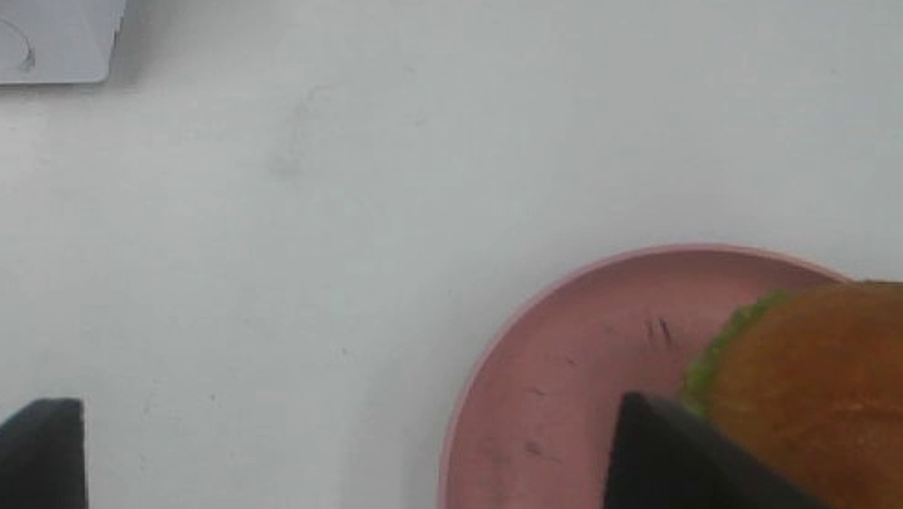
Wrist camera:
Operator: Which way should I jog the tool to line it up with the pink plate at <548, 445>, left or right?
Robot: right
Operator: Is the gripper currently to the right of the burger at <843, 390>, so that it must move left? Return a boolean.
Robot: false
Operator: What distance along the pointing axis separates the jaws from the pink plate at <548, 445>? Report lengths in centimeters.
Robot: about 19.4 cm
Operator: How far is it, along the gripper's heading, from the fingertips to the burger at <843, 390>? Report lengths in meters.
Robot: about 0.121 m
